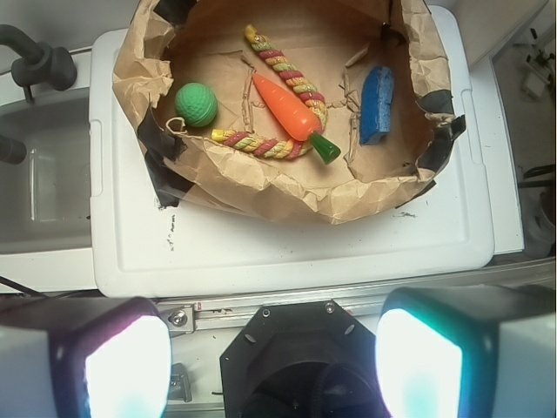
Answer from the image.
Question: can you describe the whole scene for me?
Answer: an open brown paper bag with black tape on it sits on a white plastic surface, holding a few small colorful items. around it there's a grey sink with a dark faucet on the left, and the glowing ends of a gripper show at the bottom.

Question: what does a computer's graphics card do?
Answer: it handles the work of drawing images and video for the screen.

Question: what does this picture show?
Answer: it's a view from above of a crumpled paper bag with some toys and other small things inside, seen from a gripper's camera.

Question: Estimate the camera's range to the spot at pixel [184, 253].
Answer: That's 0.283 m.

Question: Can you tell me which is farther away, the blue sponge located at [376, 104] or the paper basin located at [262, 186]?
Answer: The blue sponge is the more distant one.

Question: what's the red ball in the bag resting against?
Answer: the ball is actually green, and it's resting near the left side of the bag.

